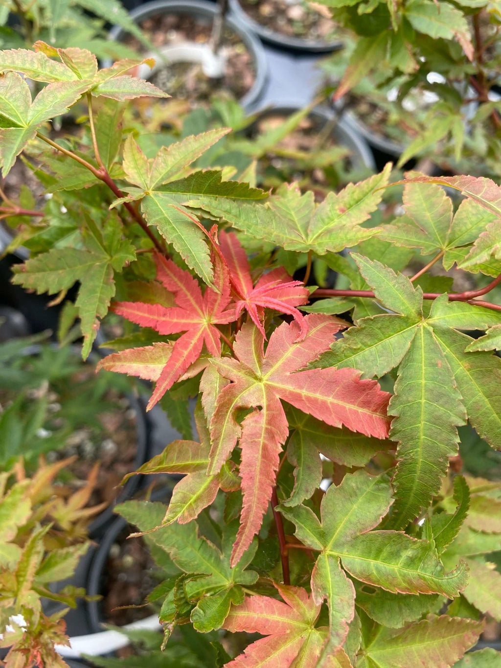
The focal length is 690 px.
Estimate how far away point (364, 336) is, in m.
0.208
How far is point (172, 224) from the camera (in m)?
0.217
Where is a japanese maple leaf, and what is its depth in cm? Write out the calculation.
Pixel: (269, 409)
Opposite edges: (233, 564), (341, 321)
Size in pixels = √((341 − 233)² + (564 − 321)²) = 266 px
Real size ≈ 7.9 cm
Distance from the camera = focal length × real size / size in pixels = 690 × 7.9 / 266 = 20.5 cm
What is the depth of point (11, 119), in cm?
20.4
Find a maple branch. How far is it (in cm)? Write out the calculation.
Pixel: (110, 184)
Opposite edges: (36, 132), (165, 250)
Size in pixels = √((165 − 36)² + (250 − 132)²) = 175 px
Real size ≈ 5.7 cm
Distance from the camera = focal length × real size / size in pixels = 690 × 5.7 / 175 = 22.5 cm
